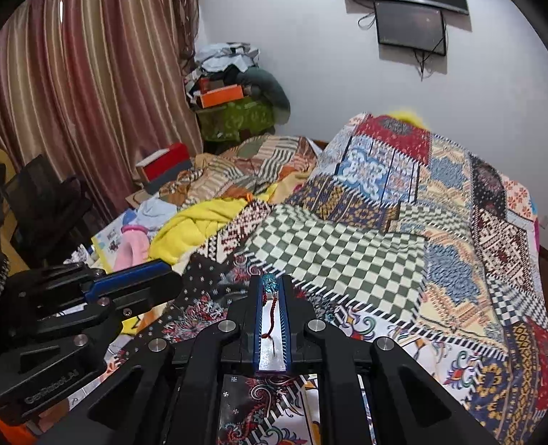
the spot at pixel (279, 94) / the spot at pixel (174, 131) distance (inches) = 33.3
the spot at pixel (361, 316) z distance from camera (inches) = 8.2
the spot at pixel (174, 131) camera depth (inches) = 59.2
